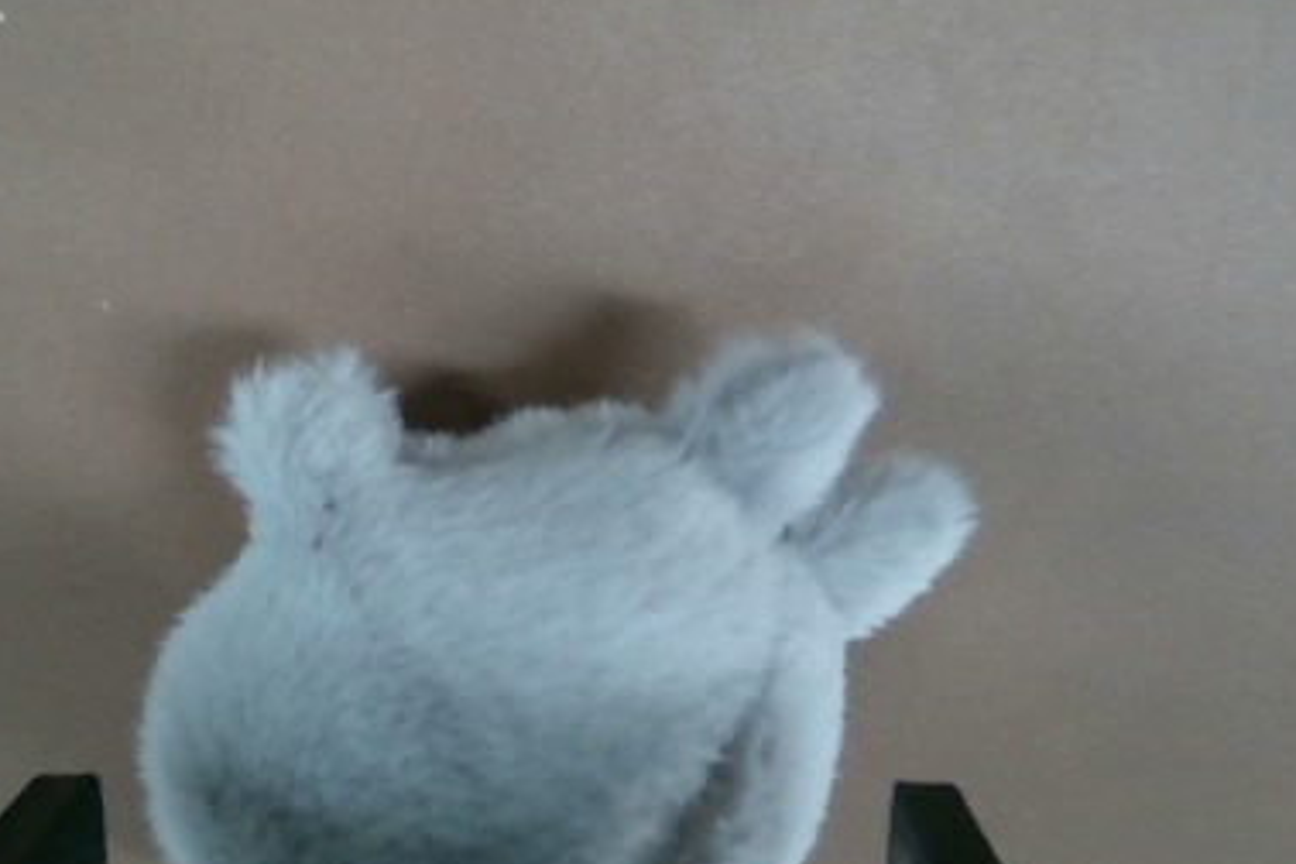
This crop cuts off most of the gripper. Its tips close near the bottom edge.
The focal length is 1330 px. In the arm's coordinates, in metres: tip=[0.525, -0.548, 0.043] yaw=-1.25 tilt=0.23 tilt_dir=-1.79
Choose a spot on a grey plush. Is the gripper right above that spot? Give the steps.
Grey plush: at (502, 769)
Going straight down, the gripper lands at: (496, 856)
Error right in the image ≈ -0.001 m
Error up in the image ≈ 0.020 m
Image right, in the arm's axes = (cos(yaw), sin(yaw)) = (cos(-1.25), sin(-1.25)) = (0.315, -0.949)
Image up, in the arm's axes = (-sin(yaw), cos(yaw)) = (0.949, 0.315)
Move = error right · image right + error up · image up = -0.001 · (0.315, -0.949) + 0.020 · (0.949, 0.315) = (0.019, 0.007) m
Target = tip + move = (0.525, -0.548) + (0.019, 0.007) = (0.544, -0.541) m
Length of the move = √(0.019² + 0.007²) = 0.02025 m
Lined up (within 0.02 m)? 0.02025 ≥ 0.02, so no
